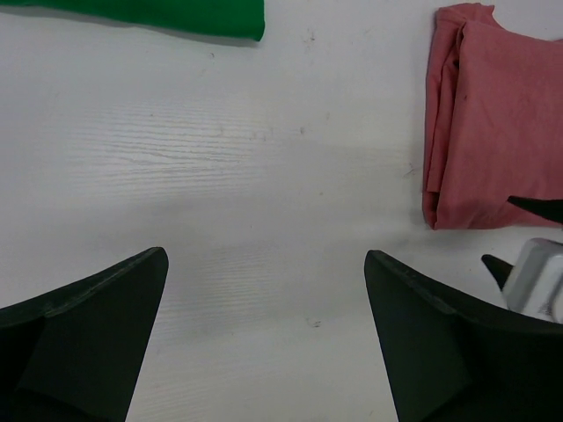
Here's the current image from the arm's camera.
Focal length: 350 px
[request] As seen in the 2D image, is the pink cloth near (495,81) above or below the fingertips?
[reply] above
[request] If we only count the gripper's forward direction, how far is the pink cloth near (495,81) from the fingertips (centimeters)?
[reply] 24.4cm
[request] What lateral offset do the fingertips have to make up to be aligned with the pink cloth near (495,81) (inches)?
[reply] right 8.9in
